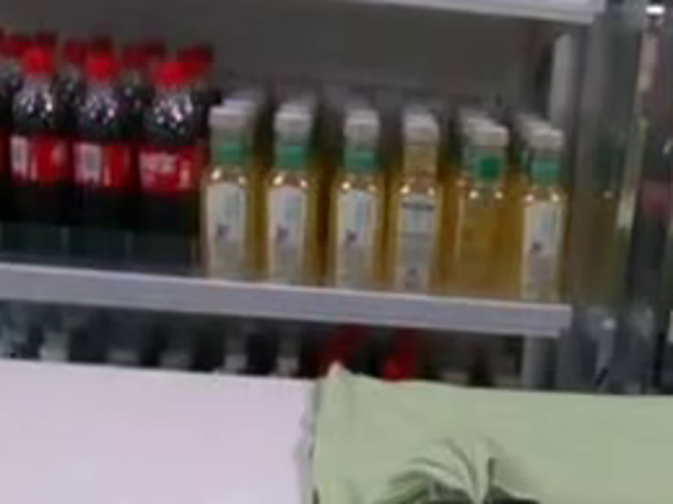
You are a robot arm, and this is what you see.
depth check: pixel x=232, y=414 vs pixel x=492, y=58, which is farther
pixel x=492, y=58
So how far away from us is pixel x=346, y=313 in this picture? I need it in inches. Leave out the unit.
38.7
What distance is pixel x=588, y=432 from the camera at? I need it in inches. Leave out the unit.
18.1
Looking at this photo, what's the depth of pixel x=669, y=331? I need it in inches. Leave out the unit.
38.4
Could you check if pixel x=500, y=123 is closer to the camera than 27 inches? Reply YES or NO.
NO
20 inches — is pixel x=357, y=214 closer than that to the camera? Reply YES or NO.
NO
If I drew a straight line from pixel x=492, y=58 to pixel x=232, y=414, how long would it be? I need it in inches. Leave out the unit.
37.7
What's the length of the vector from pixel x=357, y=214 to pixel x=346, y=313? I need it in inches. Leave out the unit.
4.4
